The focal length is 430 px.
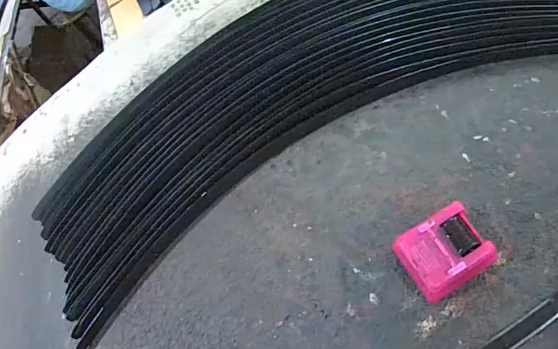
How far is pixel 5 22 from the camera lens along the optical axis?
5.516 ft

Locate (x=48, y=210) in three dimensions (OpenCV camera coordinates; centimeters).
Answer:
(-52.1, 4.8, 85.7)

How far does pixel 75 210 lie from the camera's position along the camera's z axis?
81.3cm

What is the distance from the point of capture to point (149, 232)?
0.730 meters

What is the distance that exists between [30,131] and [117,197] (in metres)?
0.559

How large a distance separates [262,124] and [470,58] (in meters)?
0.382

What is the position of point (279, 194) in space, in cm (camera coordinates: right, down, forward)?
(0.0, 3.2, 69.3)

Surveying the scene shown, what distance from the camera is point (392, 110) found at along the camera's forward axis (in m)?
0.692

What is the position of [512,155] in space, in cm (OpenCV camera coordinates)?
(35.0, -4.4, 58.3)

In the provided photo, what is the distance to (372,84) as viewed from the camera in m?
0.716

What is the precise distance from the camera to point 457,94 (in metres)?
0.664

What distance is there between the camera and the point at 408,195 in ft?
2.011

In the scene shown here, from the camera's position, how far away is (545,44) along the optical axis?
65.1 centimetres

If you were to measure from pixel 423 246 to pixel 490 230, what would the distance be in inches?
4.28

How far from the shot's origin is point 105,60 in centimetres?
111.8
